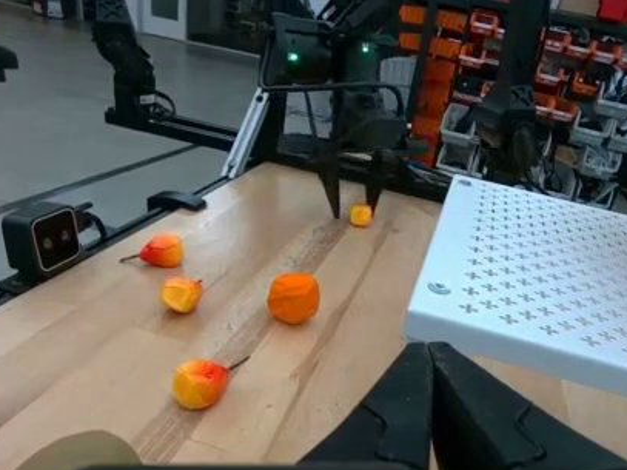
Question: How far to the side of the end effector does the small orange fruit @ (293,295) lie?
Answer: 7.7cm to the left

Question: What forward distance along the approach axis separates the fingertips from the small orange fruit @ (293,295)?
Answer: about 26.6cm

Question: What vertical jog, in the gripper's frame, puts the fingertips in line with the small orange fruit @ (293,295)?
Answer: 9.5cm down

